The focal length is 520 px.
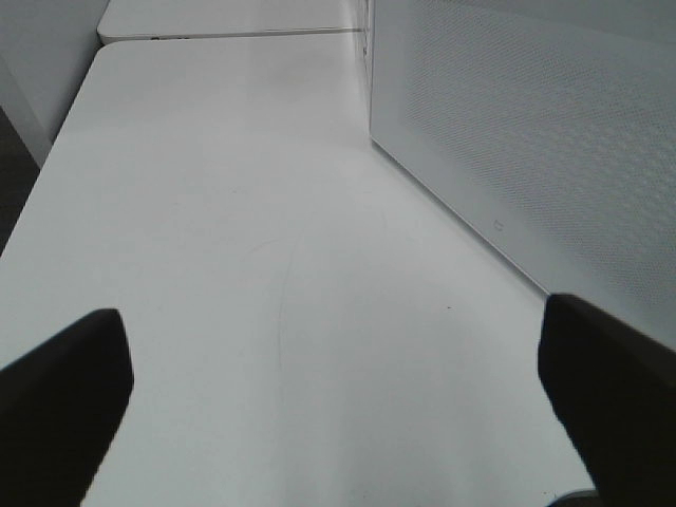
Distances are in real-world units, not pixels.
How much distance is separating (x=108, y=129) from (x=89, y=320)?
1.770ft

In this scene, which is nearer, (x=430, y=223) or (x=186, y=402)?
(x=186, y=402)

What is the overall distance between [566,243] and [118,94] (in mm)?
532

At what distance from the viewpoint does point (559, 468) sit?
0.334m

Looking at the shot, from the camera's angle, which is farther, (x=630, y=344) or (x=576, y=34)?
(x=576, y=34)

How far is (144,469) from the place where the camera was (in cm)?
34.3

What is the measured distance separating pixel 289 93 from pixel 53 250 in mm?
309

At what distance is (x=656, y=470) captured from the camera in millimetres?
84

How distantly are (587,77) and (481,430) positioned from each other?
0.231 m

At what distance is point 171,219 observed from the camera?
19.45 inches

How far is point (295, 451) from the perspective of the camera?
347 mm

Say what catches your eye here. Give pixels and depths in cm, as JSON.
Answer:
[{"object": "bare white tabletop", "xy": [264, 264], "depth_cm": 45.3}]

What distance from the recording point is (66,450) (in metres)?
0.096

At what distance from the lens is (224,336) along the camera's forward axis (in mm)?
407

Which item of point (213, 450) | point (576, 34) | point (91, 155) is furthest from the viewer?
point (91, 155)

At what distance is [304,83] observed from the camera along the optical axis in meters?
0.635

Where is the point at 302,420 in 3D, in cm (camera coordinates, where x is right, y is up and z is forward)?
(-2.3, -13.1, 36.0)

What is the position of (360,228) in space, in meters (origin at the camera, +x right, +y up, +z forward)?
(0.022, 0.002, 0.476)
